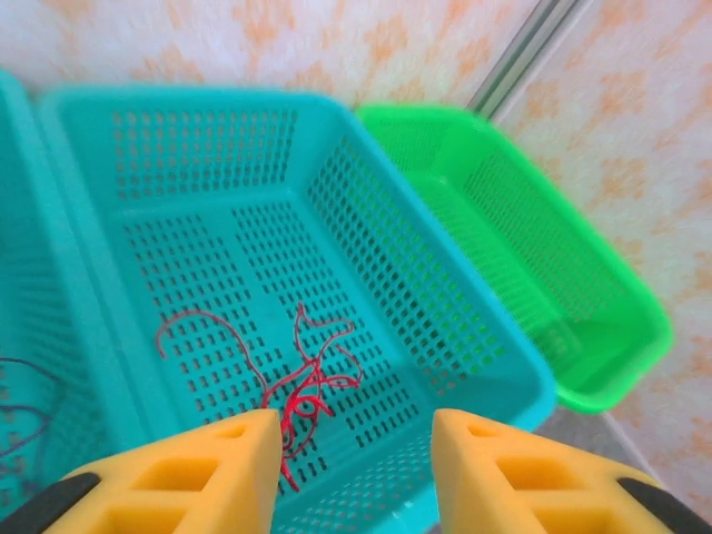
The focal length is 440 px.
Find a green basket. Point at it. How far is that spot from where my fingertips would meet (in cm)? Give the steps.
Where the fingertips would meet: at (356, 430), depth: about 9.4 cm
Green basket: at (599, 327), depth: about 50.9 cm
Forward = object depth - fingertip depth = 50.9 - 9.4 = 41.5 cm
Right of the fingertips: about 29.0 cm
Down from the fingertips: about 3.5 cm
Total distance = sqrt(forward^2 + right^2 + down^2) = sqrt(41.5^2 + 29.0^2 + 3.5^2) = 50.7 cm
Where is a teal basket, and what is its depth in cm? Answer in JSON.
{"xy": [240, 206], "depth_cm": 43.9}
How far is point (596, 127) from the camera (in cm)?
51.5
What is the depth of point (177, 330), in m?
0.335
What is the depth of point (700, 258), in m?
0.458
